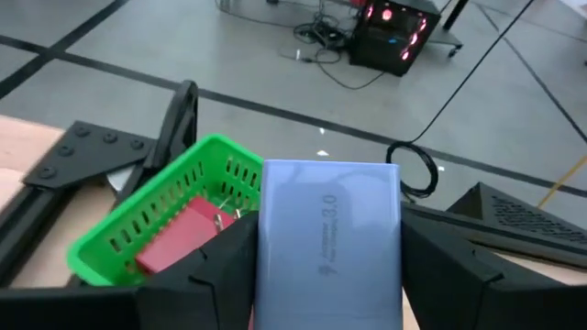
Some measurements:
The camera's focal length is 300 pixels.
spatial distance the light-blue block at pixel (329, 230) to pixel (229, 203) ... 0.140 m
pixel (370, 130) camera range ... 1.771 m
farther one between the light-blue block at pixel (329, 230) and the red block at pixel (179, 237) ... the red block
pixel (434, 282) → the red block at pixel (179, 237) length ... 0.151 m
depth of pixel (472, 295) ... 0.062 m
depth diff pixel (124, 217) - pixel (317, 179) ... 0.067 m
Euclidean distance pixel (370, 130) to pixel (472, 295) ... 1.774 m
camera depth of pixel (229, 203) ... 0.217 m
